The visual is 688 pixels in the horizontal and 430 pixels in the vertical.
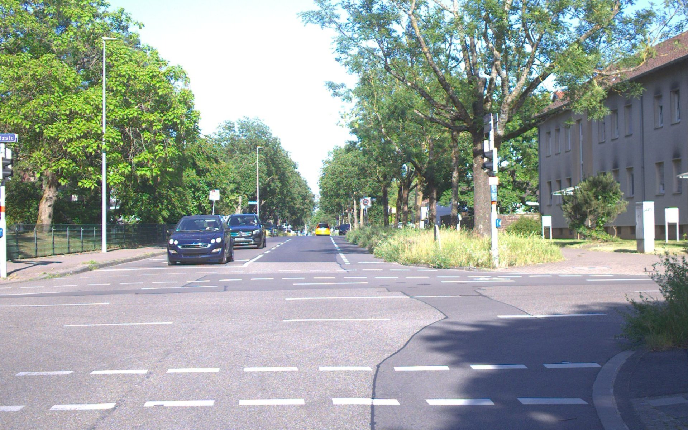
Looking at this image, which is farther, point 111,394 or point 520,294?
point 520,294

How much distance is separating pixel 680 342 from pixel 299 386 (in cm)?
406

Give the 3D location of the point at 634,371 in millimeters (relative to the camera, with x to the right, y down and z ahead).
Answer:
(2629, 1431, 11015)

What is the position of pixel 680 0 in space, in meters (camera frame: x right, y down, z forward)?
(9.64, -5.94, 34.94)

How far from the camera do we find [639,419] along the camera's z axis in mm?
8785

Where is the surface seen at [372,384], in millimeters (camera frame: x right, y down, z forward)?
(262, 1476, 10492)

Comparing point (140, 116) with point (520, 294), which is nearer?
point (520, 294)

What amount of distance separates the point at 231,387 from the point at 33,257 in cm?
2827

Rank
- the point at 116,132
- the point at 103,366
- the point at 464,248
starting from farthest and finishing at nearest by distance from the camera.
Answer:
the point at 116,132, the point at 464,248, the point at 103,366

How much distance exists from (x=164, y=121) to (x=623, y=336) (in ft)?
129

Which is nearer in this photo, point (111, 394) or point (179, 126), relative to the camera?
point (111, 394)

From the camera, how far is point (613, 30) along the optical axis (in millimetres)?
35771

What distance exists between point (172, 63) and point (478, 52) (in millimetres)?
25021

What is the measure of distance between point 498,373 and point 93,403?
366cm

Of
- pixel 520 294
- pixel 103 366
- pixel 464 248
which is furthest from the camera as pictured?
pixel 464 248

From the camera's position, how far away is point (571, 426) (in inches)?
336

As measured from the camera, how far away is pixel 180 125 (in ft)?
173

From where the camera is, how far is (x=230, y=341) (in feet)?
45.5

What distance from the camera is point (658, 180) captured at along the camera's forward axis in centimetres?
5251

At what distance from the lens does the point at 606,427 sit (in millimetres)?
8528

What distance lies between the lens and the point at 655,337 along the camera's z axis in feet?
40.6

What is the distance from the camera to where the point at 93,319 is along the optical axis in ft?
56.8

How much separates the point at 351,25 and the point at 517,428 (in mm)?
29315
